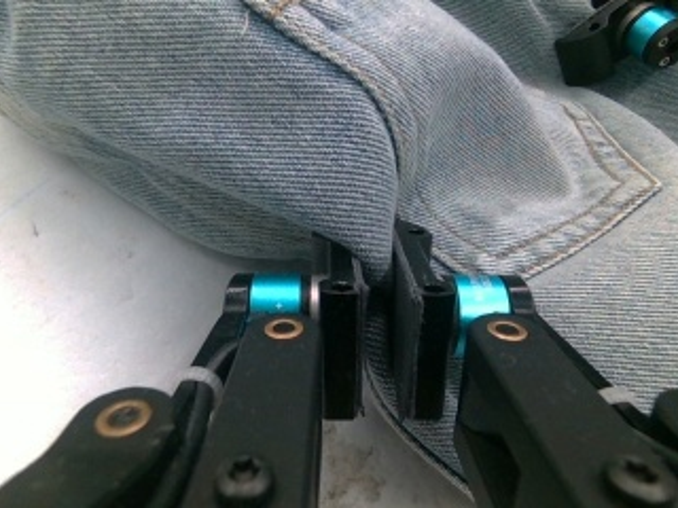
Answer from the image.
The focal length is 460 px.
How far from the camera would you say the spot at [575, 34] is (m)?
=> About 0.161 m
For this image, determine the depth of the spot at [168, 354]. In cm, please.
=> About 11.9 cm
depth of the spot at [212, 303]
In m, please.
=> About 0.128 m
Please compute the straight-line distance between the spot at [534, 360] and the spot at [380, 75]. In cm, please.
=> About 5.4 cm
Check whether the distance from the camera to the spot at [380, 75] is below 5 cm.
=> No
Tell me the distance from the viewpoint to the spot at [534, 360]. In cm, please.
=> About 6.6 cm
